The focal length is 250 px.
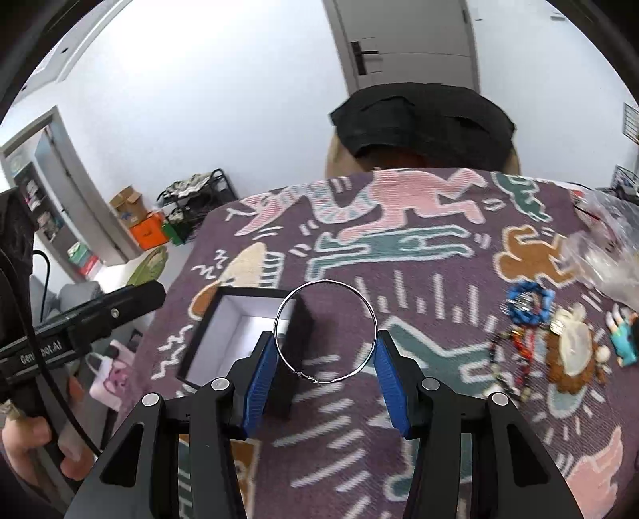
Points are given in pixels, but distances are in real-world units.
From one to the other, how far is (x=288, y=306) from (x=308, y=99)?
4.927 ft

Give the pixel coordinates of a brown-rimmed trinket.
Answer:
(575,355)

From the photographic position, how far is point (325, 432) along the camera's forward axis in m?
0.186

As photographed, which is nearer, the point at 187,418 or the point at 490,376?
the point at 187,418

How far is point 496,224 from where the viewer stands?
0.296 meters

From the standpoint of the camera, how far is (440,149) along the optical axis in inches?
18.90

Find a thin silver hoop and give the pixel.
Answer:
(370, 310)

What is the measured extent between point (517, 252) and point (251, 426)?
350mm

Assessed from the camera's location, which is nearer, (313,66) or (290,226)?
(290,226)

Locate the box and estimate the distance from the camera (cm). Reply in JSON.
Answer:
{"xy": [200, 335], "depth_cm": 22.8}

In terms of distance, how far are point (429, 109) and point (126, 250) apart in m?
2.880

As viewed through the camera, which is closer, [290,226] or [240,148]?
[290,226]

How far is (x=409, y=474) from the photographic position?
142 millimetres

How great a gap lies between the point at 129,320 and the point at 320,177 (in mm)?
1732

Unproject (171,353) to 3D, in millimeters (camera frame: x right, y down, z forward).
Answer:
(-208, 108, 279)

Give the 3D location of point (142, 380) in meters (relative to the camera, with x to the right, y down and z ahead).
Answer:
(-0.250, 0.146, 0.248)

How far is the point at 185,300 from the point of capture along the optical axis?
1.113 feet

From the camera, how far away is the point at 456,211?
0.335 meters

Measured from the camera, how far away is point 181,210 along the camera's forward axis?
1691 millimetres

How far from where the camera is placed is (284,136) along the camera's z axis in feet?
4.733
